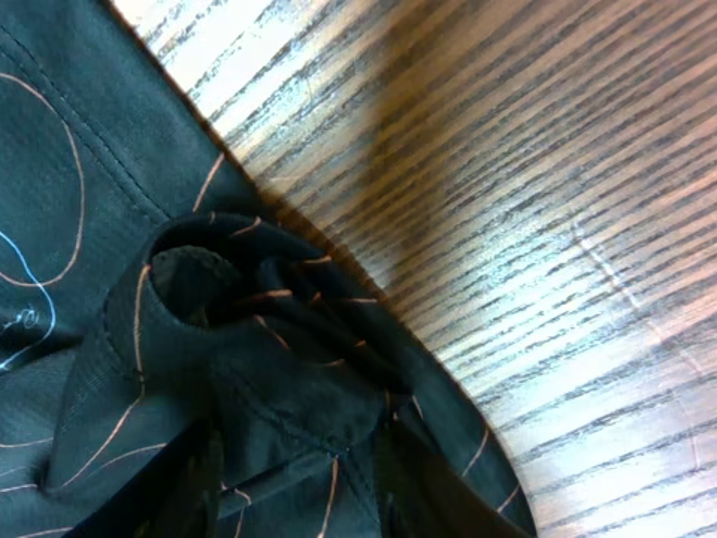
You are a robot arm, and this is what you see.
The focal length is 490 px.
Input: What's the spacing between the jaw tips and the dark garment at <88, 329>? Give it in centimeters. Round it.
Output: 5 cm.
